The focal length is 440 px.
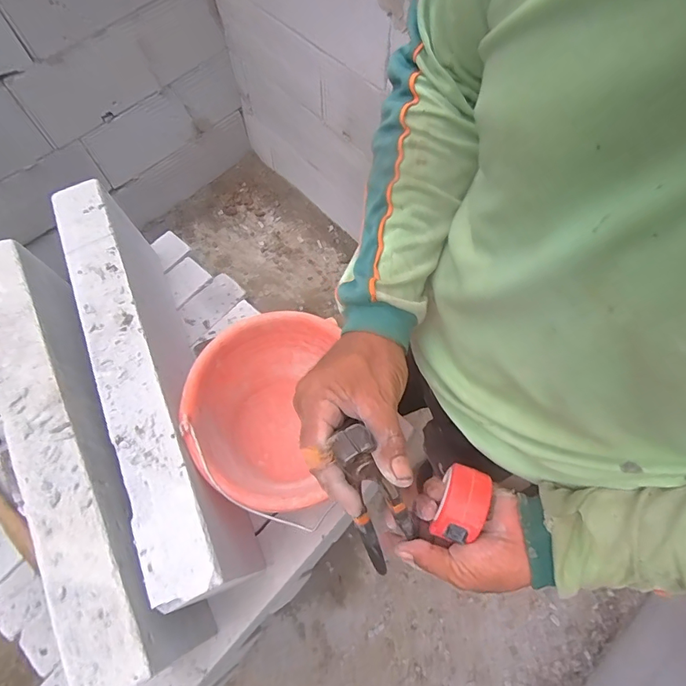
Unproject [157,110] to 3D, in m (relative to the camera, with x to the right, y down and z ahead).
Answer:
(-0.546, -0.683, 1.306)

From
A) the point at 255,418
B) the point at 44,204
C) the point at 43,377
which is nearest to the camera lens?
the point at 43,377

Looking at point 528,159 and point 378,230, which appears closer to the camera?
point 528,159

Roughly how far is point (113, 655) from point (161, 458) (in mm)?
184

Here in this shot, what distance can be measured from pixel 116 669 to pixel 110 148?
132.0cm

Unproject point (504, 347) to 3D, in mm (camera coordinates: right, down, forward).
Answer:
(116, 4, 319)

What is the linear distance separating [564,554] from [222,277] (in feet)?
2.224

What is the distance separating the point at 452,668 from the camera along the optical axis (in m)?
1.031

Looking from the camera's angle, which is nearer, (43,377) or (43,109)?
(43,377)

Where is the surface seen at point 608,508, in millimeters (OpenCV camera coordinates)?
(210, 130, 350)

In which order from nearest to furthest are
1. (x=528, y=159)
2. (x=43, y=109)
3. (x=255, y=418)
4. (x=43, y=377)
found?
(x=528, y=159) → (x=43, y=377) → (x=255, y=418) → (x=43, y=109)

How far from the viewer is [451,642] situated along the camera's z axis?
1055 mm

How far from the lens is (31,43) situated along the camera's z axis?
1014 mm

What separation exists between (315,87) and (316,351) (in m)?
0.858

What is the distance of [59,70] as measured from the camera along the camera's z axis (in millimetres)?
1096

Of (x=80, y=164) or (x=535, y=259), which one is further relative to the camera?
(x=80, y=164)

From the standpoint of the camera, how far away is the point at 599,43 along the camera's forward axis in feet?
0.579

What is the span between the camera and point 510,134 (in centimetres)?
23.5

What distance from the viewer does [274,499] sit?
50.1cm

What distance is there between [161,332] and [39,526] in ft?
1.185

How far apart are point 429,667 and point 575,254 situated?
44.87 inches

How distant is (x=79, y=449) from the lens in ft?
1.681

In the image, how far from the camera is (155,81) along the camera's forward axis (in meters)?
1.278
